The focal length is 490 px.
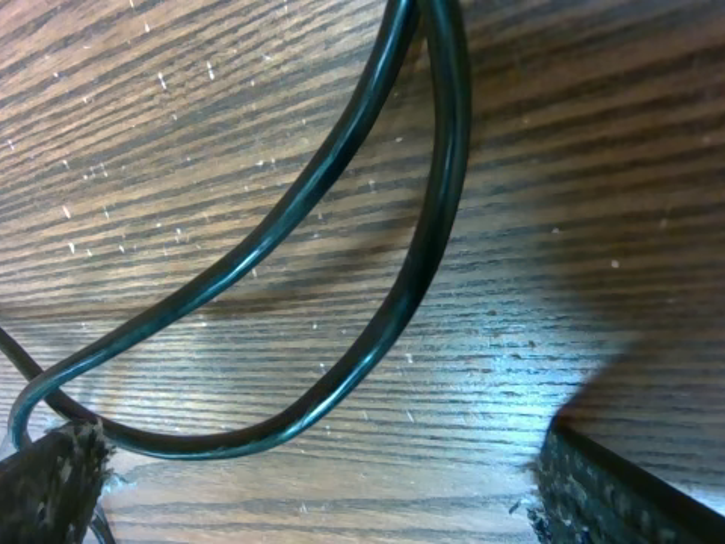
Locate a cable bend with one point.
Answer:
(432, 256)

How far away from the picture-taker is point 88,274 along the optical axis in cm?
13.4

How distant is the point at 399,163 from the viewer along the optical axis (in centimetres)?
8.7

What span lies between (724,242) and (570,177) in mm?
23

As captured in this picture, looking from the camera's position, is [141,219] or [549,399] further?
[141,219]

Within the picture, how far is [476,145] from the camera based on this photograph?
8.1 cm

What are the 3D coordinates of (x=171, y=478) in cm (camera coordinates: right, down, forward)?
(-6.5, 7.0, 16.3)

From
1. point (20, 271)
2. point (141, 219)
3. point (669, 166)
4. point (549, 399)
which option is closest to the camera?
point (669, 166)

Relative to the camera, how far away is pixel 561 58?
0.236 feet

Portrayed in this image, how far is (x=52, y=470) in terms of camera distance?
73 mm

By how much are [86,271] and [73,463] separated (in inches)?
2.80

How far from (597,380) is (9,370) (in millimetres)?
198

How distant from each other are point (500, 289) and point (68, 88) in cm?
10.5

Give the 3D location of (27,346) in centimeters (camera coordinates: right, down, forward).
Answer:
(-11.9, 2.7, 16.5)

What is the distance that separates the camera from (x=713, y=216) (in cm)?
7.3

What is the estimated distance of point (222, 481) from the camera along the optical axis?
5.96 inches

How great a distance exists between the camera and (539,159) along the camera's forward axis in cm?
7.9

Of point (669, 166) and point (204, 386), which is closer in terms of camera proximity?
point (669, 166)
